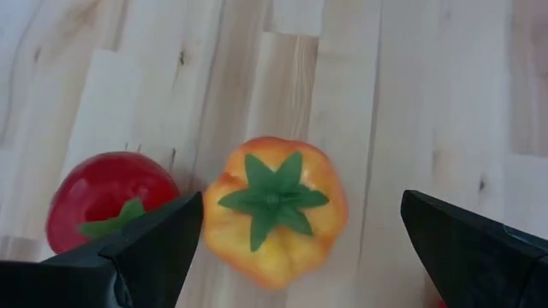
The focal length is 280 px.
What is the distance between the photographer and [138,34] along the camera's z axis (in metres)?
0.215

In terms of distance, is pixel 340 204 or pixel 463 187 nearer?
pixel 340 204

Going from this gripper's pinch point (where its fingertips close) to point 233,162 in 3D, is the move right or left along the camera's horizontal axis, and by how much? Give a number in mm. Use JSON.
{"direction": "left", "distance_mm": 32}

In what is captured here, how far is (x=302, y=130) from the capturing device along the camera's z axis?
19.4cm

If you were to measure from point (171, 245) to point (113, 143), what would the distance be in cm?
15.2

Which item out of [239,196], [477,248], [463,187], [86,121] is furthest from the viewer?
[86,121]

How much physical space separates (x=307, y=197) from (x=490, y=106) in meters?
0.157

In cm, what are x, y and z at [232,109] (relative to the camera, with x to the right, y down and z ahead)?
(-3.2, -3.4, 20.0)

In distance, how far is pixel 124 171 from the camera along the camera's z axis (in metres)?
0.142

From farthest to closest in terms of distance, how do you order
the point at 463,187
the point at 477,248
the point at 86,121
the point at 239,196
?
the point at 86,121 > the point at 463,187 > the point at 239,196 > the point at 477,248

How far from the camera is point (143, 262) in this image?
0.068 meters

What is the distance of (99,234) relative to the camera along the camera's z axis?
126 millimetres

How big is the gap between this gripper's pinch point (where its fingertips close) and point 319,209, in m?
0.022

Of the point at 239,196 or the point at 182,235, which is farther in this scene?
the point at 239,196

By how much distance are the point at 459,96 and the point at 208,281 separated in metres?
0.213

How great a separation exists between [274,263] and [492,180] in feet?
0.521

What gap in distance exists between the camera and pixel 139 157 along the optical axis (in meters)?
0.156

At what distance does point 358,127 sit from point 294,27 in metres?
0.090

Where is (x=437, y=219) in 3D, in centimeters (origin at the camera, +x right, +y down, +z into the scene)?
(5.0, 2.0, 8.5)

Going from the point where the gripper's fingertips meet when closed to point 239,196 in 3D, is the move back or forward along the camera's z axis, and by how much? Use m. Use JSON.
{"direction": "forward", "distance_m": 0.019}

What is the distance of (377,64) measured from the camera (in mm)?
200

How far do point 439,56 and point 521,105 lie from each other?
6.4cm

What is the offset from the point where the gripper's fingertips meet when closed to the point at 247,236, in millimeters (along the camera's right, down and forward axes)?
(-23, 17, 14)

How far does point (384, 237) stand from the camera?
179 mm

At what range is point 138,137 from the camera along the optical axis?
20.0cm

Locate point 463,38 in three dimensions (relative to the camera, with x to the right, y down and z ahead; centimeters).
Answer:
(13.6, -8.6, 19.9)
